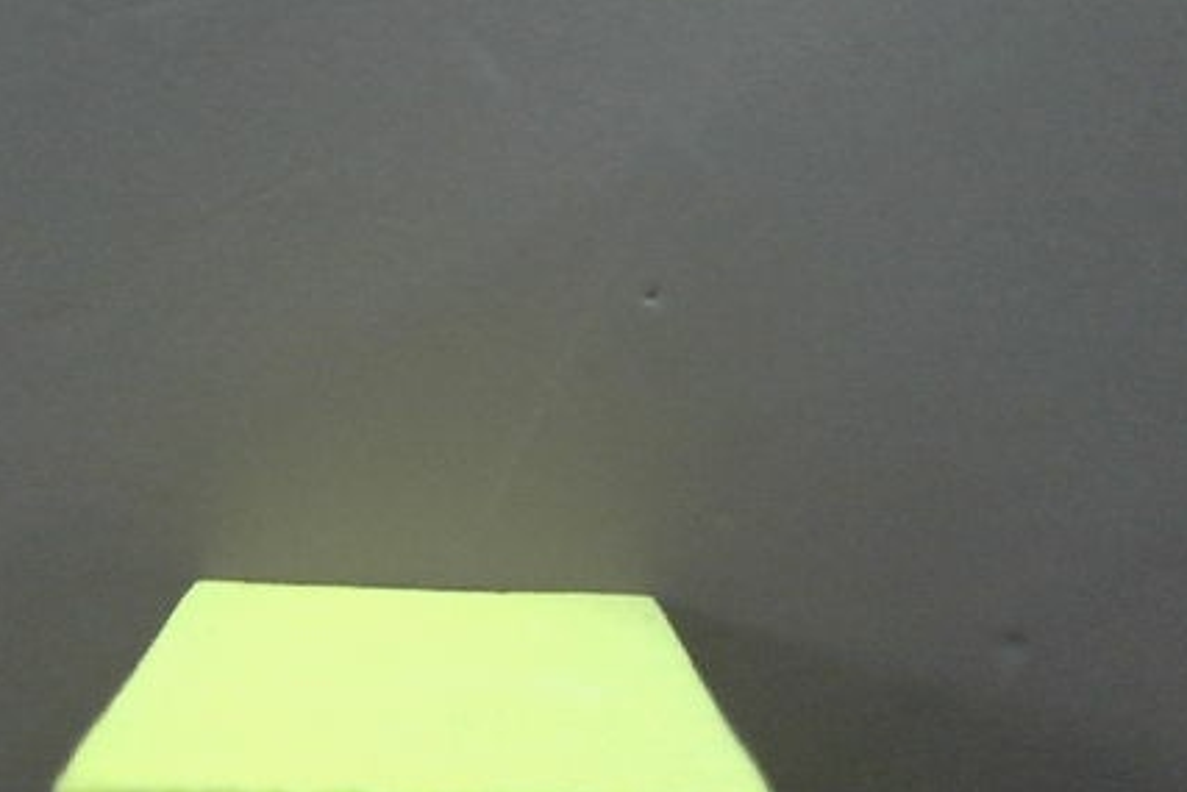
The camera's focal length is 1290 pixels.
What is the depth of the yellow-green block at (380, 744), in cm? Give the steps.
Real size ~ 5.8 cm
Edge pixels: (82, 744), (738, 744)
Size in pixels = 738 - 82 = 656 px
Depth = focal length * real size / size in pixels = 1290 * 5.8 / 656 = 11.4 cm
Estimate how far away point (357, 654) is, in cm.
13.9
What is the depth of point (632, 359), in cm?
16.7
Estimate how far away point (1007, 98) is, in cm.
16.7
